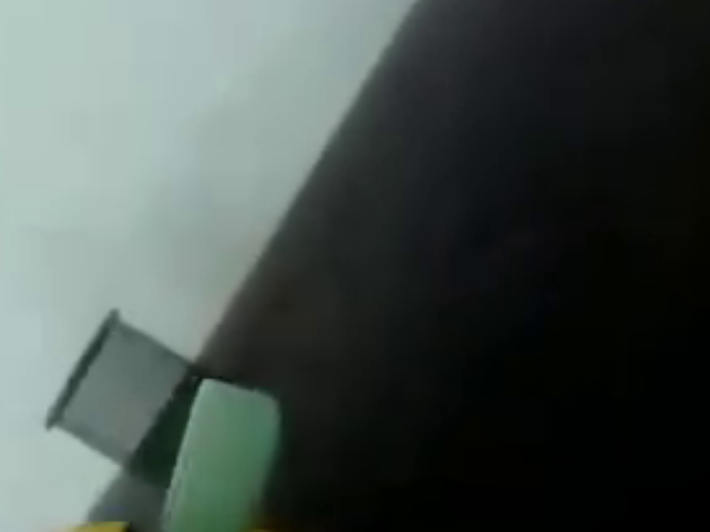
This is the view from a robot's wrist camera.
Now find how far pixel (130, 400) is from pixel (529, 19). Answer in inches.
Approximately 11.6 in

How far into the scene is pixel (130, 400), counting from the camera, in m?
Approximately 0.292 m

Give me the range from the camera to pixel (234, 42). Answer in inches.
Approximately 20.4 in

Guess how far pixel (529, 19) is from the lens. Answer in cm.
Approximately 23.1 cm

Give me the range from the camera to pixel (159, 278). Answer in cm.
Approximately 55.9 cm

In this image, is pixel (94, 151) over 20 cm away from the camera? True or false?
True

